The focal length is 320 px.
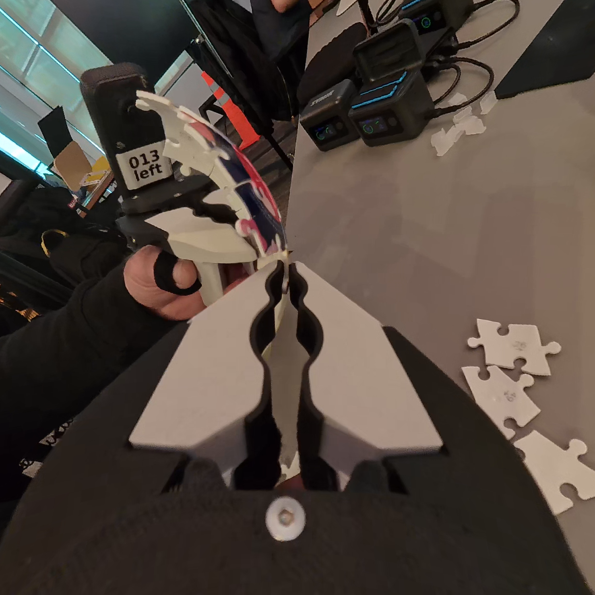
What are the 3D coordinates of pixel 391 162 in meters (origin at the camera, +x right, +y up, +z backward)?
(0.100, 0.145, -0.353)

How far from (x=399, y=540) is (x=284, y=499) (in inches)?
0.70

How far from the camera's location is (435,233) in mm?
252

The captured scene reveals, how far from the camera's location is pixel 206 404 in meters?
0.071

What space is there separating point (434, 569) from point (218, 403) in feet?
0.153

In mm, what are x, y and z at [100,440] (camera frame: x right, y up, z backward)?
(-39, -28, -63)

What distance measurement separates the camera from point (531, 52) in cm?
30.8

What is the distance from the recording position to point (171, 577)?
1.69 inches

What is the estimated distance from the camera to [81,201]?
2.419m

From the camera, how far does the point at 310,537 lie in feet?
0.158

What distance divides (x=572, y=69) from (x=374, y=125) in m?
0.165

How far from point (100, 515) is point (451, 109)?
1.290ft

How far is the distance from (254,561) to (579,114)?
315 mm

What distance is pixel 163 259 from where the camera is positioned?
0.701 feet

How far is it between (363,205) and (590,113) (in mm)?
174

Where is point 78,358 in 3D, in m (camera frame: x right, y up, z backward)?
(-0.225, -0.063, -0.322)

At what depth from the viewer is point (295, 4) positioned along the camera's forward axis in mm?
1355

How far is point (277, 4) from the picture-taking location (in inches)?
52.83
